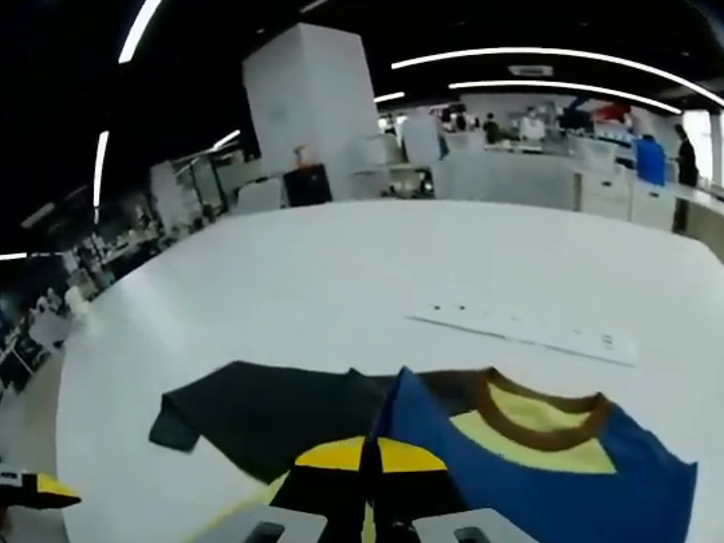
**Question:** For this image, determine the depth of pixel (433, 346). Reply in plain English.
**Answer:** Estimated at 0.305 meters.

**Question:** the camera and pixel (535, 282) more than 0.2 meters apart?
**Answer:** Yes.

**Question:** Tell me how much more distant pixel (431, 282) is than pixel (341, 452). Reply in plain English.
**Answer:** Close to 0.353 meters.

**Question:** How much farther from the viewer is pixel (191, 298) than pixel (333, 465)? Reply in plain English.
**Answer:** 0.520 meters farther.

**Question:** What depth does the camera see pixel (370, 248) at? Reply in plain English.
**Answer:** I'd estimate 0.618 meters.

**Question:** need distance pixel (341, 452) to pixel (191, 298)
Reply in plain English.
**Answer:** About 0.651 meters, straight-line.

